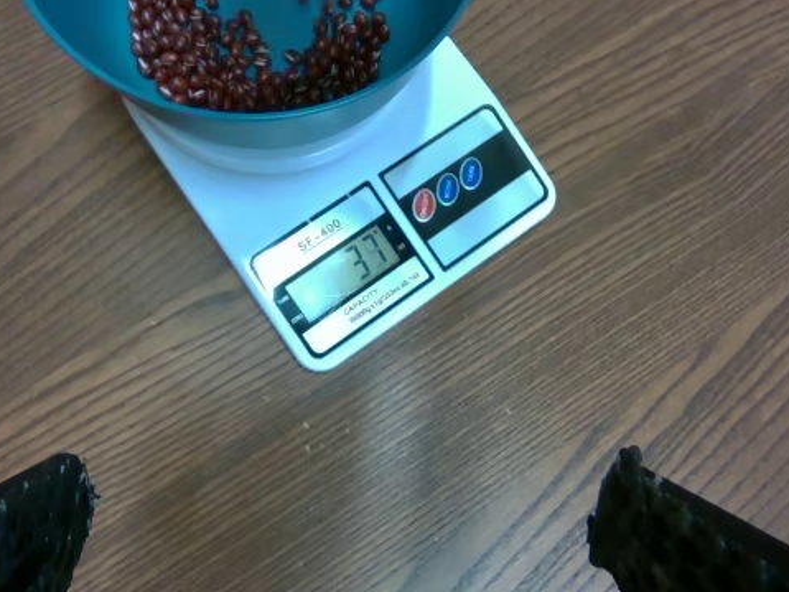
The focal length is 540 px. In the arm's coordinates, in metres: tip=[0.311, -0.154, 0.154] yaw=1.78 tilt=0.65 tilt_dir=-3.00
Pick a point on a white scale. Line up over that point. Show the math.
White scale: at (356, 218)
Going straight down, the gripper lands at: (331, 433)
Gap right in the image ≈ 0.010 m
Gap up in the image ≈ 0.098 m
Image right, in the arm's axes = (cos(yaw), sin(yaw)) = (cos(1.78), sin(1.78)) = (-0.208, 0.978)
Image up, in the arm's axes = (-sin(yaw), cos(yaw)) = (-0.978, -0.208)
Move = gap right * image right + gap up * image up = 0.010 * (-0.208, 0.978) + 0.098 * (-0.978, -0.208) = (-0.098, -0.011) m
New position = tip + move = (0.311, -0.154) + (-0.098, -0.011) = (0.213, -0.165) m
Length of the move = sqrt((-0.098)^2 + (-0.011)^2) = 0.099 m
Already lined up (within 0.02 m)? 0.099 >= 0.02, so no
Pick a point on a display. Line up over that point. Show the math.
Display: at (359, 261)
Going straight down, the gripper lands at: (331, 433)
Gap right in the image ≈ 0.012 m
Gap up in the image ≈ 0.078 m
Image right, in the arm's axes = (cos(yaw), sin(yaw)) = (cos(1.78), sin(1.78)) = (-0.208, 0.978)
Image up, in the arm's axes = (-sin(yaw), cos(yaw)) = (-0.978, -0.208)
Move = gap right * image right + gap up * image up = 0.012 * (-0.208, 0.978) + 0.078 * (-0.978, -0.208) = (-0.079, -0.004) m
New position = tip + move = (0.311, -0.154) + (-0.079, -0.004) = (0.232, -0.158) m
Length of the move = sqrt((-0.079)^2 + (-0.004)^2) = 0.079 m
Already lined up (within 0.02 m)? 0.079 >= 0.02, so no
